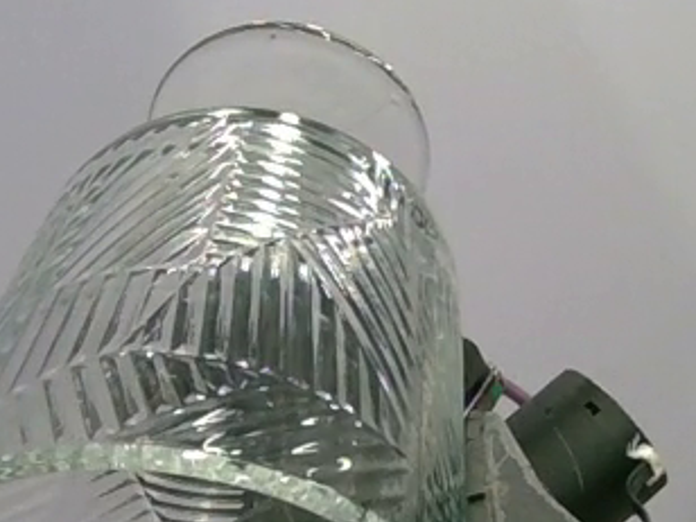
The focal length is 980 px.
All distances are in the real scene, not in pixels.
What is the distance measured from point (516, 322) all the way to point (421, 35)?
230 mm

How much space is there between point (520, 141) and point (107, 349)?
664 mm

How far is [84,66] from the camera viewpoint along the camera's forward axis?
26.95 inches

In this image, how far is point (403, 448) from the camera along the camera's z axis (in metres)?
0.109

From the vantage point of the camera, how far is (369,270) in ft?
0.424

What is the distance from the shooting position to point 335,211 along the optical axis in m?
0.135

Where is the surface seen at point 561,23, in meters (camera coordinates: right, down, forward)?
(0.165, -0.180, 0.741)

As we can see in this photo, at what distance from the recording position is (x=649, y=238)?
774mm

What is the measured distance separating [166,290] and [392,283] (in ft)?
0.101

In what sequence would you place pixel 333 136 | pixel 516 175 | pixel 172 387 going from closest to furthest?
1. pixel 172 387
2. pixel 333 136
3. pixel 516 175

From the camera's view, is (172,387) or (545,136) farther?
(545,136)

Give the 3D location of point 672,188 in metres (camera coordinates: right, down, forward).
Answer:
(0.264, -0.059, 0.772)

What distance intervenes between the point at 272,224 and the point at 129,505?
0.048 m

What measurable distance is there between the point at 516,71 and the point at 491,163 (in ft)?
0.237

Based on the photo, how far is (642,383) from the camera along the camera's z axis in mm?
789

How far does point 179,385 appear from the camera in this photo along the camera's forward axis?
0.343ft

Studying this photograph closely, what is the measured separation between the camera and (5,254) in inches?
27.06

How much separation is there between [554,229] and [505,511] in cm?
68.1

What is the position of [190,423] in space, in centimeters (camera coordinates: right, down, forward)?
(-1.5, 1.7, 10.1)

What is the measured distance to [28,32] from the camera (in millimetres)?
677

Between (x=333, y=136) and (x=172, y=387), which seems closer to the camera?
(x=172, y=387)

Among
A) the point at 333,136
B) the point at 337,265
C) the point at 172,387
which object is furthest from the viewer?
the point at 333,136
